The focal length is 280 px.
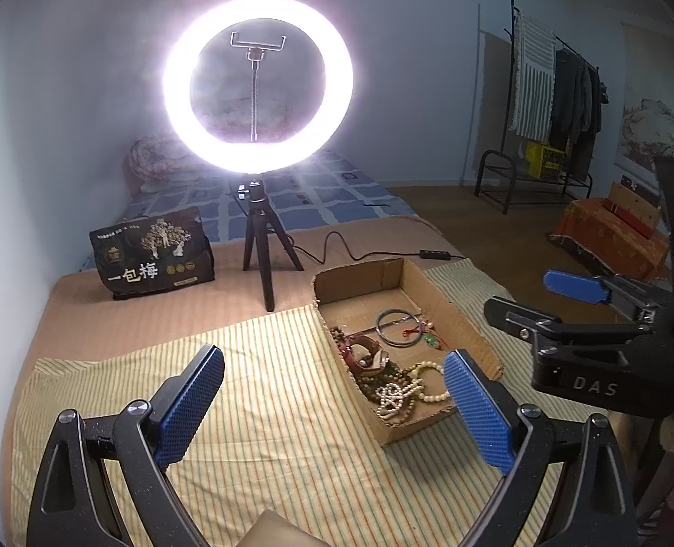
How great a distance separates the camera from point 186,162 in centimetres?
96.3

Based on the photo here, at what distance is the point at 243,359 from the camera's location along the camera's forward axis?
36.3 centimetres

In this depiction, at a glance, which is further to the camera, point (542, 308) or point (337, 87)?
point (542, 308)

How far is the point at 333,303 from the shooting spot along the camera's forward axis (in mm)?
454

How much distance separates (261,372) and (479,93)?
2273 mm

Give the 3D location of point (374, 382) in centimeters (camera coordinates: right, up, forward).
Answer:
(4.6, -13.3, 32.8)

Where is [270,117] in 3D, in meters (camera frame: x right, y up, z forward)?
(-0.257, 0.610, 0.971)

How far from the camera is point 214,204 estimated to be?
0.833 metres

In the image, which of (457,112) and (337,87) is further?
(457,112)

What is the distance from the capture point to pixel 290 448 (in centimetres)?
26.6

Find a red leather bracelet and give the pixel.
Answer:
(364,348)

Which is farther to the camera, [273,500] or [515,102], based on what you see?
[515,102]

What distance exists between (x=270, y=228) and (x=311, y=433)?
1.708ft

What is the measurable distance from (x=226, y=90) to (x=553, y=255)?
1.926 m

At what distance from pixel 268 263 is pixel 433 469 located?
375mm

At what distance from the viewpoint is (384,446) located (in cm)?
26.9

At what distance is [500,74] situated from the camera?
1.533 meters

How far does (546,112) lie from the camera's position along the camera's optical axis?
4.541 feet
